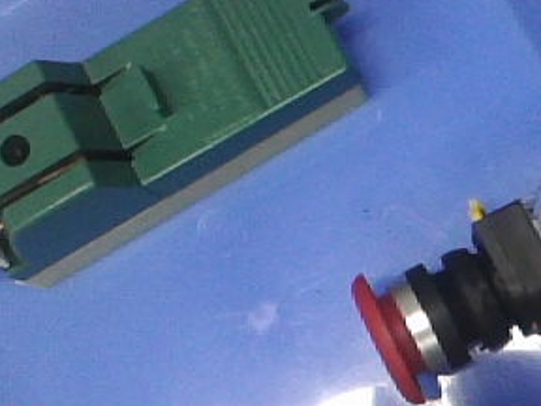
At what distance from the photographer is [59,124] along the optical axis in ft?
0.830

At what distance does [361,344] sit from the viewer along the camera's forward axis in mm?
268

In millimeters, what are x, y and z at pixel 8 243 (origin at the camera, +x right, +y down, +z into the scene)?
(-74, 12, 267)

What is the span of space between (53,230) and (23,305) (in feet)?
0.164

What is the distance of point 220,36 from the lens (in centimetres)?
26.4

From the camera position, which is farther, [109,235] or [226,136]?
[109,235]

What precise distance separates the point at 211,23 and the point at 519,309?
0.116 meters

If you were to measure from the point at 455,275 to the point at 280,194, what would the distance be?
6.8 cm

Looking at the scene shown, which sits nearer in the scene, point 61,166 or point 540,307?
point 540,307

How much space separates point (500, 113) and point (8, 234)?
14.3 cm

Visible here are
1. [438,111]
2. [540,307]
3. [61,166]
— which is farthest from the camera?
[438,111]

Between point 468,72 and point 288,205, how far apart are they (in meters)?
0.067

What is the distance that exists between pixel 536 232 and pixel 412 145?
0.055 m

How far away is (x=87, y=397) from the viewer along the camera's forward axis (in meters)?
0.288

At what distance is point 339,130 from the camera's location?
282 mm

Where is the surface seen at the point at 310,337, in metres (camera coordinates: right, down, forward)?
(0.012, 0.040, 0.272)

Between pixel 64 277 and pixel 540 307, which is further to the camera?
pixel 64 277

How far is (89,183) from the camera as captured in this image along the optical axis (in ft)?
0.812

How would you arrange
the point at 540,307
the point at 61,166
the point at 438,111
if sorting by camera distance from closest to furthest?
the point at 540,307 → the point at 61,166 → the point at 438,111

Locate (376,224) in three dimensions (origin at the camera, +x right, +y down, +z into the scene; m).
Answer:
(0.032, 0.006, 0.273)

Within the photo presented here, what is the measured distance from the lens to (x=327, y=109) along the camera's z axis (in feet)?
0.891

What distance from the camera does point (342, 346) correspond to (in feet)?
0.884

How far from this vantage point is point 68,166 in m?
0.255
